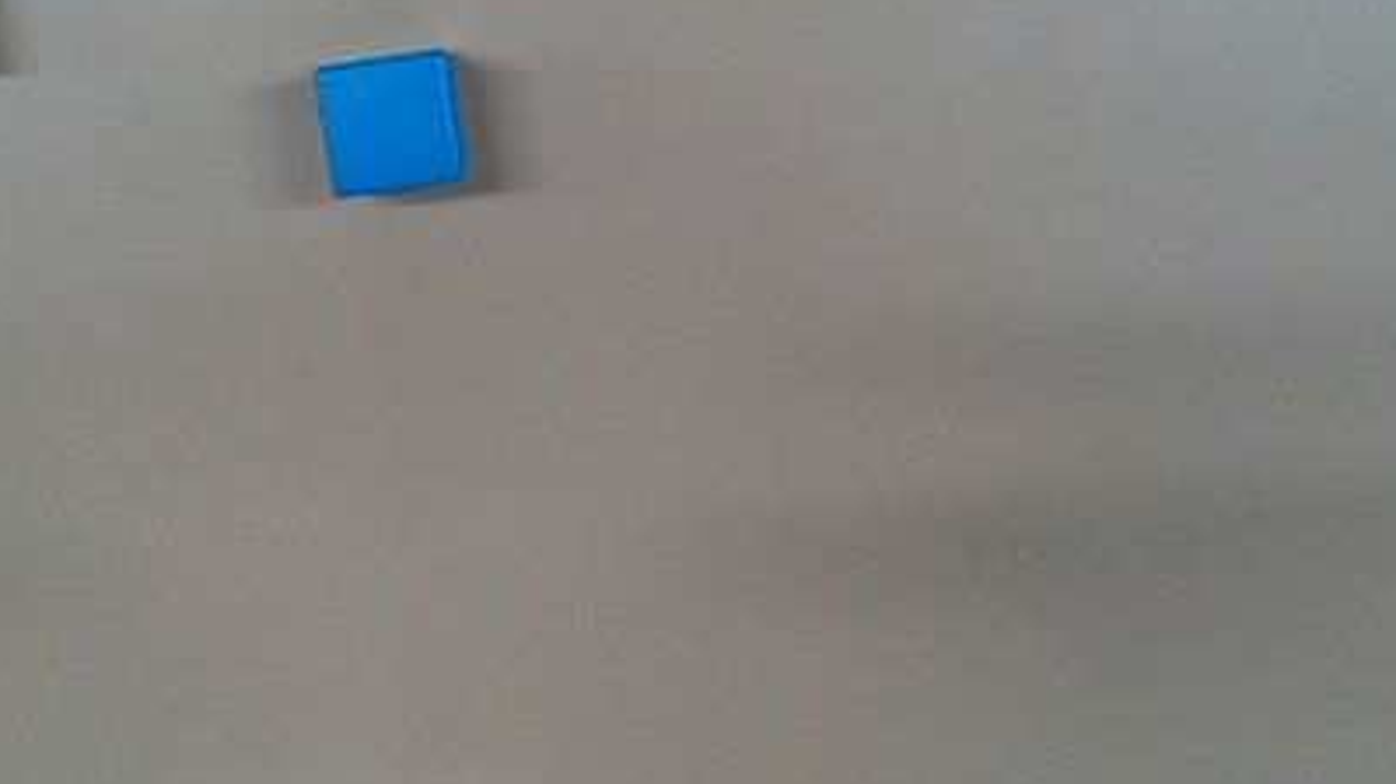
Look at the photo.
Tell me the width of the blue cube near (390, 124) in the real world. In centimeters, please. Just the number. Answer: 5.0
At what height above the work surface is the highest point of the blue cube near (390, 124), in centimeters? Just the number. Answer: 5.0
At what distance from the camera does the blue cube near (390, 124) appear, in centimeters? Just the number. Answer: 50.4
